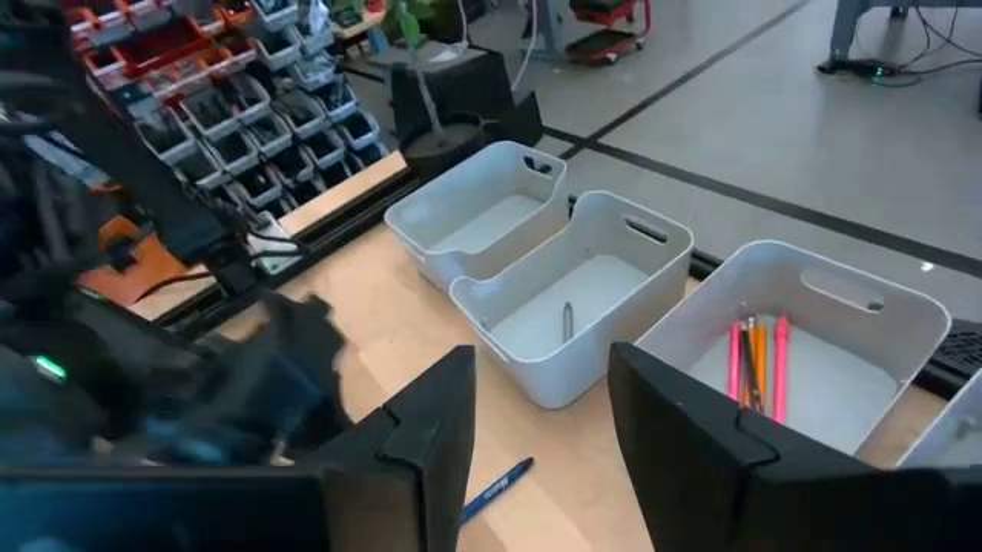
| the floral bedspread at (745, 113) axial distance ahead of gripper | no floral bedspread in this image |
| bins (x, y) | (576, 313) |
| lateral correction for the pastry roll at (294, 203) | not found |
